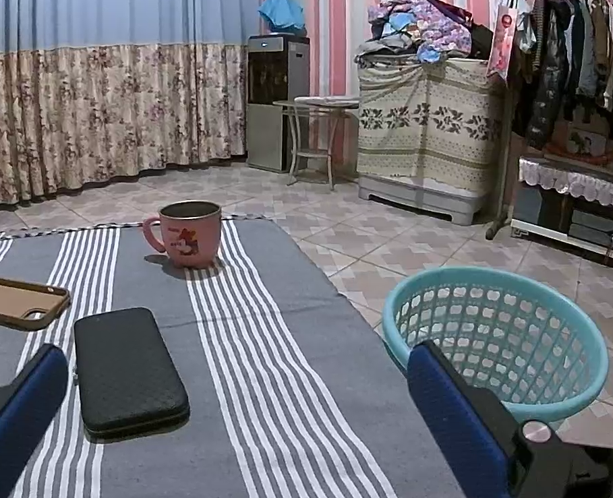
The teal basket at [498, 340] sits 50cm from the camera.
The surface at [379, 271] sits 162cm from the camera.
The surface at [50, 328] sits 36cm from the camera.
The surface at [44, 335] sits 34cm from the camera.
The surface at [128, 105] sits 249cm from the camera.
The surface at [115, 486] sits 21cm from the camera.
